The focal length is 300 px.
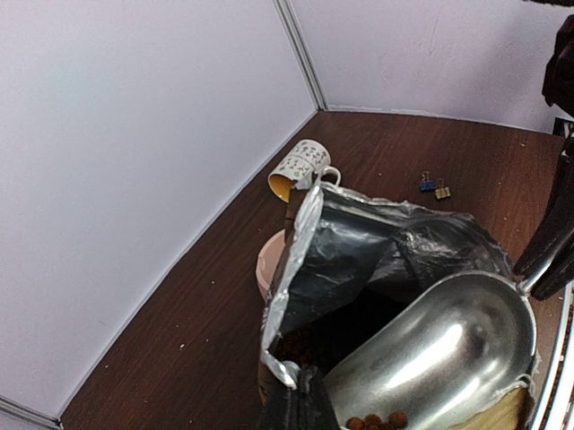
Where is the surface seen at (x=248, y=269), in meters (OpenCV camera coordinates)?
(-0.086, 0.083, 0.560)

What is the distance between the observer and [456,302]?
0.124 meters

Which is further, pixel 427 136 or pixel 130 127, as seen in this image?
pixel 427 136

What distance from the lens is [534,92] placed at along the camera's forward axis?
500mm

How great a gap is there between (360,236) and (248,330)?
35.2cm

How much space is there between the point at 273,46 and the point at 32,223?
737mm

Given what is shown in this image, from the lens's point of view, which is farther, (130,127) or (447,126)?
(447,126)

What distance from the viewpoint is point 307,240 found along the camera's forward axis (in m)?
0.129

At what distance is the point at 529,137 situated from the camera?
20.26 inches

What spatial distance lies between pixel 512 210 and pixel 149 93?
0.729m

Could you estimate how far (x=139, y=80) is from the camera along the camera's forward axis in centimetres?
51.2

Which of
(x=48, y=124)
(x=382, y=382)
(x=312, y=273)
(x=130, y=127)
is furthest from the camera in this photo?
(x=130, y=127)

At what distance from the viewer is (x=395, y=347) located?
0.437 feet

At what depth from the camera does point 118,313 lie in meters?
0.580

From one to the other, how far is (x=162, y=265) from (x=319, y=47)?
2.416 feet

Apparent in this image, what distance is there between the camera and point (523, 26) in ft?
1.363

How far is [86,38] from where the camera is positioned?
402mm

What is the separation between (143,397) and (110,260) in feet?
0.938

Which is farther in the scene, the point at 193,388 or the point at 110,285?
the point at 110,285

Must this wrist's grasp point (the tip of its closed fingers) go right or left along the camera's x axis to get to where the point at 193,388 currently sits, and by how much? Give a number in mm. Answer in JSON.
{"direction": "left", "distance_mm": 165}

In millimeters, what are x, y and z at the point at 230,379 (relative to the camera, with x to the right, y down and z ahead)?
(-98, 237, 415)

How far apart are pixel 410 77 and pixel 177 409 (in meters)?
0.901

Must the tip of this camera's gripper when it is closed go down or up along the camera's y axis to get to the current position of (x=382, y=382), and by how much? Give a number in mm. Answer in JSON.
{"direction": "down", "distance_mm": 25}

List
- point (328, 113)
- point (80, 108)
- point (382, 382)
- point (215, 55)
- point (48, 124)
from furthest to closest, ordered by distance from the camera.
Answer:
point (328, 113) > point (215, 55) > point (80, 108) > point (48, 124) > point (382, 382)

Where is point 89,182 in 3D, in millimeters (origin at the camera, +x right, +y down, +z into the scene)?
(-397, -83, 487)

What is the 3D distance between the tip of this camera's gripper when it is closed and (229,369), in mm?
391

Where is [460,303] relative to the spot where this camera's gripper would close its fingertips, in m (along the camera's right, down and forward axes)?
(0.076, -0.016, 0.030)
